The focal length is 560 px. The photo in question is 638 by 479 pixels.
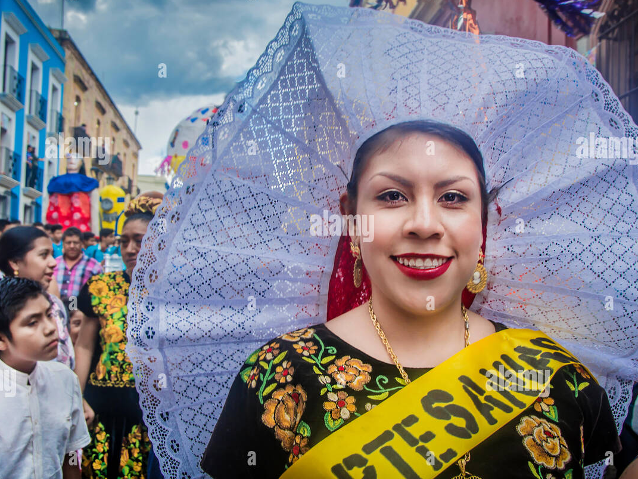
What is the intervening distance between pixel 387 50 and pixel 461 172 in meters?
0.37

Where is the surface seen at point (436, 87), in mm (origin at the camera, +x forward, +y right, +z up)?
(1351, 287, 367)

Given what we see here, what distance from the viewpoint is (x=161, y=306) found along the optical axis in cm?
143

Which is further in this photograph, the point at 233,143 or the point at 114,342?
the point at 114,342

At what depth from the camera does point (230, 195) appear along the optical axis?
56.5 inches

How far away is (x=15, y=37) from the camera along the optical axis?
2.50m

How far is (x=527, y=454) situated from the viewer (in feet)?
3.88

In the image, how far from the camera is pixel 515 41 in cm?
142

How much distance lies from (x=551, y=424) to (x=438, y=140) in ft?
2.26

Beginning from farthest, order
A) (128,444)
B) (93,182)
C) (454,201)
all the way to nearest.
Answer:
(93,182), (128,444), (454,201)

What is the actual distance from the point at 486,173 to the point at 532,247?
23cm

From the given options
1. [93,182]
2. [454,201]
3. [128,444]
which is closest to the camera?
[454,201]

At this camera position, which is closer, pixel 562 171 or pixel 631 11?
pixel 562 171

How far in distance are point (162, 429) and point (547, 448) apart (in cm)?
94

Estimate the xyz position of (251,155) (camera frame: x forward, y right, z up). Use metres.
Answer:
(1.43, -0.17, 0.21)

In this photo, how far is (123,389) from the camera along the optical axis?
243 centimetres

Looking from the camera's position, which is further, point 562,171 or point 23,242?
point 23,242

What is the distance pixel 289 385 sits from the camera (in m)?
1.26

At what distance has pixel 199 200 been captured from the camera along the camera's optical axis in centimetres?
142

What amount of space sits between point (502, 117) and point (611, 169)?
0.32m

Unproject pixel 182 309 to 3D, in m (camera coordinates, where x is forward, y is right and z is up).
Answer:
(1.44, -0.35, -0.18)

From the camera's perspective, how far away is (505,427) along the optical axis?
1.22 meters

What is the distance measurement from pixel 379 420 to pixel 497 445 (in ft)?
0.87
